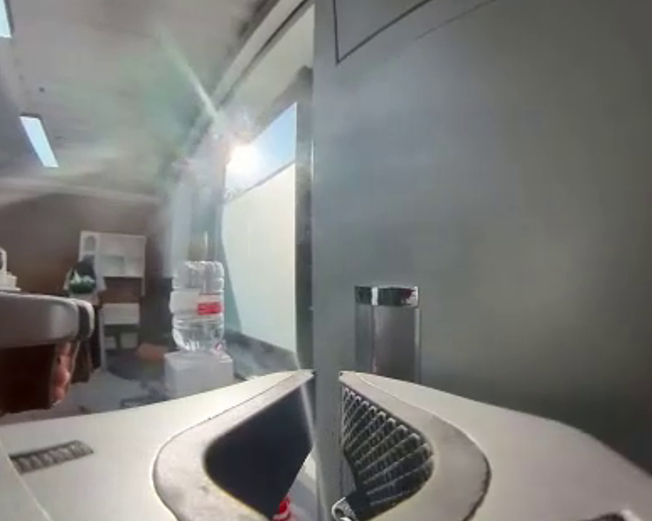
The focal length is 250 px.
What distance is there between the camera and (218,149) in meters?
2.371

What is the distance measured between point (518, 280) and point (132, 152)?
159.06 inches

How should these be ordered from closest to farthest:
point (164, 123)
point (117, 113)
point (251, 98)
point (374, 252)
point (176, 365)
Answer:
1. point (374, 252)
2. point (176, 365)
3. point (251, 98)
4. point (117, 113)
5. point (164, 123)

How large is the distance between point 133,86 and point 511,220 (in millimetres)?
2813

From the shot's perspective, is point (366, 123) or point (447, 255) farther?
point (366, 123)

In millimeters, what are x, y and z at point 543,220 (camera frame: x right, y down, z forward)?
(84, -15, 80)

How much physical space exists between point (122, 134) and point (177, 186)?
1.007 meters

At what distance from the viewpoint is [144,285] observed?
3551 millimetres

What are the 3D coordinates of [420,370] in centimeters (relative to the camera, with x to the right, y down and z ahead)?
(4.7, 5.5, 11.8)

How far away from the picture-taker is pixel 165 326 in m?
2.082

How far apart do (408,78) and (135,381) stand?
273.9cm

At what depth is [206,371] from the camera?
1.061 m

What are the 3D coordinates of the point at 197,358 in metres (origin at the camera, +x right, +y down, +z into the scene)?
(-0.596, 0.461, 1.088)

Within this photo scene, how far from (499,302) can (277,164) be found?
5.949 ft

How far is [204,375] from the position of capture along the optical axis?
105.4cm

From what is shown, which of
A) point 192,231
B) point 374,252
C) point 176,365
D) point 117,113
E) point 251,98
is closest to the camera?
point 374,252

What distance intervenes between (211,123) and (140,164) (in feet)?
6.318

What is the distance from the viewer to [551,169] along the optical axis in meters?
0.077

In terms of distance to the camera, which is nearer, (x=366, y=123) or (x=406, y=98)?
(x=406, y=98)

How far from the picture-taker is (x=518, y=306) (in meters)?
0.087

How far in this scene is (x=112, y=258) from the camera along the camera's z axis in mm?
3206

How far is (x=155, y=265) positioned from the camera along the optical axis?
3706 mm

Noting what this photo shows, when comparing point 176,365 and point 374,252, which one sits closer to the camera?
point 374,252
